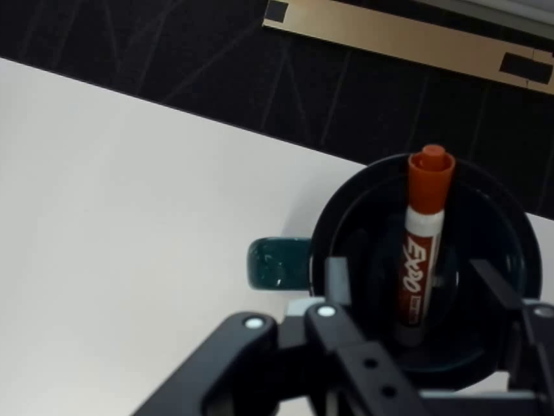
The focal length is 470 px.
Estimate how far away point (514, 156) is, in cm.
108.9
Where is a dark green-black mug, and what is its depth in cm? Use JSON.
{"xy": [360, 225], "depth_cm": 22.7}
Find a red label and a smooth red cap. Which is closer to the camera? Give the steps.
Red label: pixel (415, 281), depth: about 23.2 cm
Smooth red cap: pixel (432, 163), depth: about 19.6 cm
Comparison: 19.6 < 23.2
Closer to the camera: smooth red cap
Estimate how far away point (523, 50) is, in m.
1.122
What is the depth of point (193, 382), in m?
0.097
